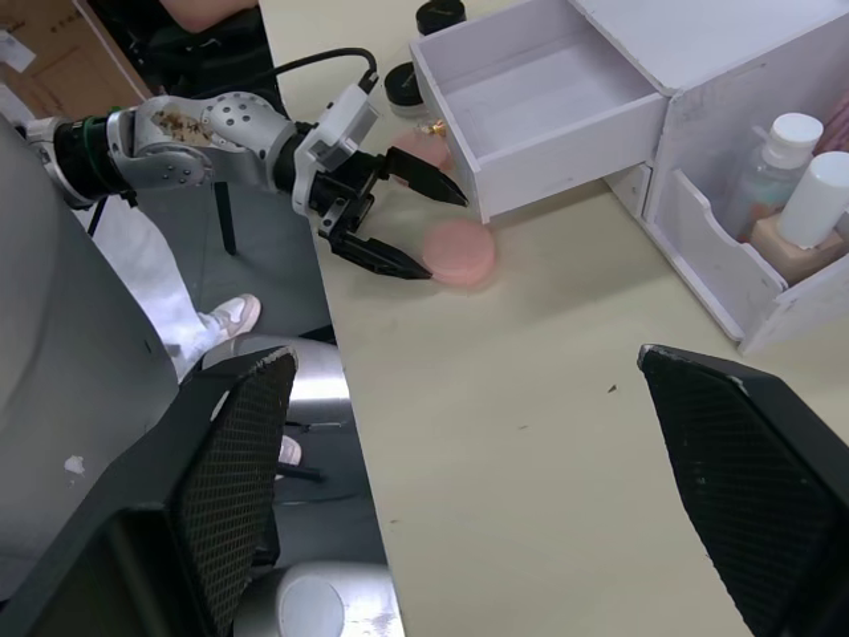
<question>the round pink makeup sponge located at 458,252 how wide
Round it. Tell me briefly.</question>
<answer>5 centimeters</answer>
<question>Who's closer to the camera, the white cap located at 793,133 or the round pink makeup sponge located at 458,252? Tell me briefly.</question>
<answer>It's the white cap.</answer>
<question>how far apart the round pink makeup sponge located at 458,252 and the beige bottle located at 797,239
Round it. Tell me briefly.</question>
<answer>About 21 centimeters.</answer>
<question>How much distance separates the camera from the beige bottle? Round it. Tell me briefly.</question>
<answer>Maybe 27 centimeters.</answer>
